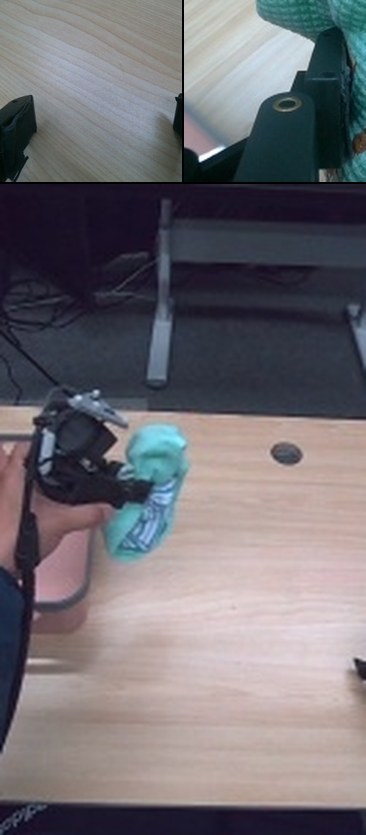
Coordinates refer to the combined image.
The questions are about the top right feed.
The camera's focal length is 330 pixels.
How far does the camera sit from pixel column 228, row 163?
7.8 cm
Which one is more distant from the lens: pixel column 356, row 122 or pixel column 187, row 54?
Pixel column 187, row 54
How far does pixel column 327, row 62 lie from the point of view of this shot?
8.8 cm
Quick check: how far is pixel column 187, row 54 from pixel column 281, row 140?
29.7 cm
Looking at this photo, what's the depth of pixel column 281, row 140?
6.7 cm
